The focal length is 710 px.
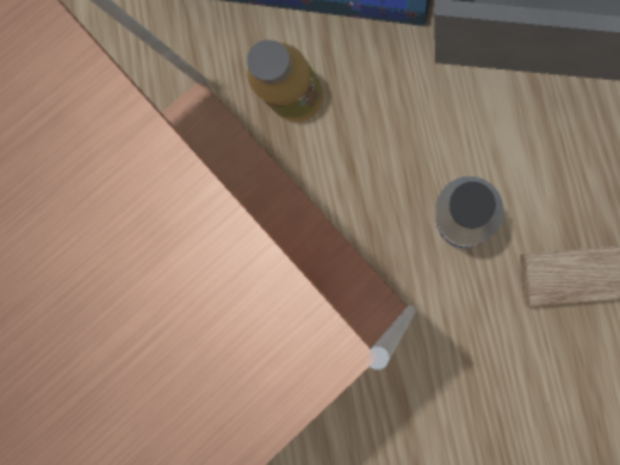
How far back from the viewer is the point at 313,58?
0.620m

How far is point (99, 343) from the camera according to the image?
0.294m

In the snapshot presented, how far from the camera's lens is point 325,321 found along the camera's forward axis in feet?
0.917

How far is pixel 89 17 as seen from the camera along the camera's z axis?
0.657 metres

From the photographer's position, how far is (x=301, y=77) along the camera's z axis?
539 millimetres

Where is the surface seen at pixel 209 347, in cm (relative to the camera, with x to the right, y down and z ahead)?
(-3.6, 4.2, 28.7)

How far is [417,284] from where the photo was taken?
1.950 feet

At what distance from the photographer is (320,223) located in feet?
1.980

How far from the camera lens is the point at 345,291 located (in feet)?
1.958
